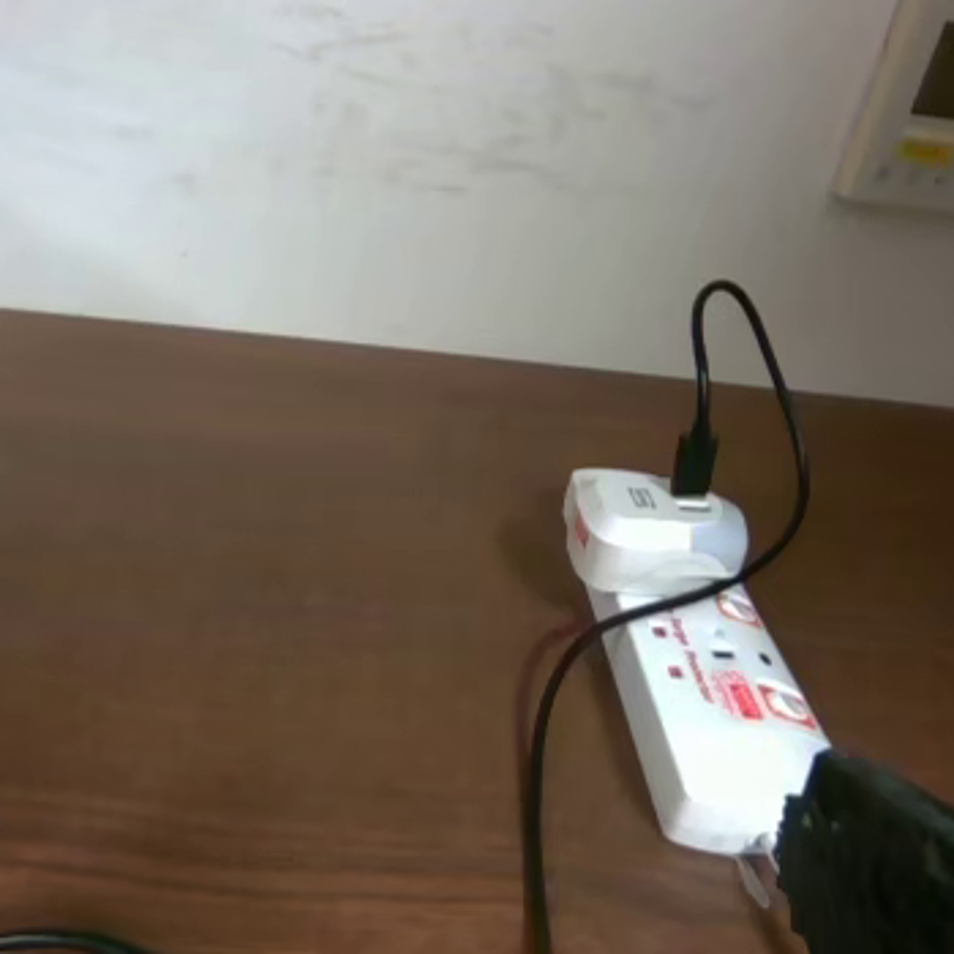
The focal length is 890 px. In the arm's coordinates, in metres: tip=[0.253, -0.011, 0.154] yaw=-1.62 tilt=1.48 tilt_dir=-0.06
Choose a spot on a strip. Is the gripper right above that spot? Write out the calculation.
Strip: pixel (715, 723)
Where the gripper would land: below the picture
Offset right in the picture: about 0.130 m
Offset up in the picture: about 0.155 m
Picture right, in the arm's axes = (cos(yaw), sin(yaw)) = (cos(-1.62), sin(-1.62)) = (-0.049, -0.999)
Picture up, in the arm's axes = (-sin(yaw), cos(yaw)) = (0.999, -0.049)
Move = offset right * picture right + offset up * picture up = 0.130 * (-0.049, -0.999) + 0.155 * (0.999, -0.049) = (0.148, -0.137) m
New position = tip + move = (0.253, -0.011) + (0.148, -0.137) = (0.401, -0.148) m
Length of the move = sqrt(0.148^2 + (-0.137)^2) = 0.202 m
Lined up (within 0.02 m)? 0.202 >= 0.02, so no
